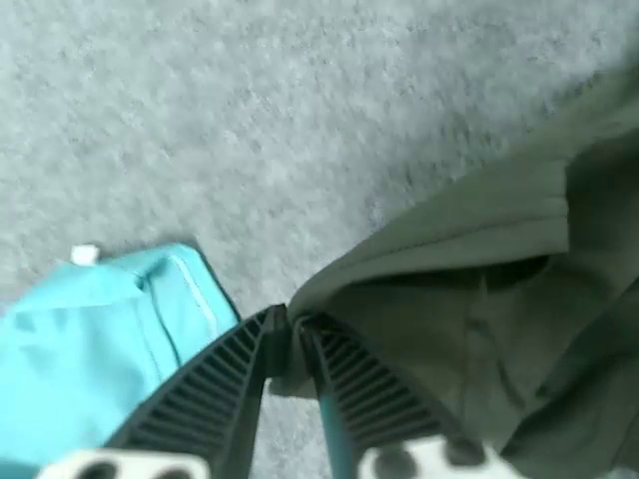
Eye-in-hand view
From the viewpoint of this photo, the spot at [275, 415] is 21.6 cm away.
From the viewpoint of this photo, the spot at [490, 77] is 19.7 cm away.
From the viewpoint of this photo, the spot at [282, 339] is 12.5 cm away.
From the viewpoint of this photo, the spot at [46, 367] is 22.4 cm away.
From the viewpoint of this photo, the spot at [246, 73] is 21.2 cm away.
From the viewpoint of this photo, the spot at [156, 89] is 21.8 cm away.
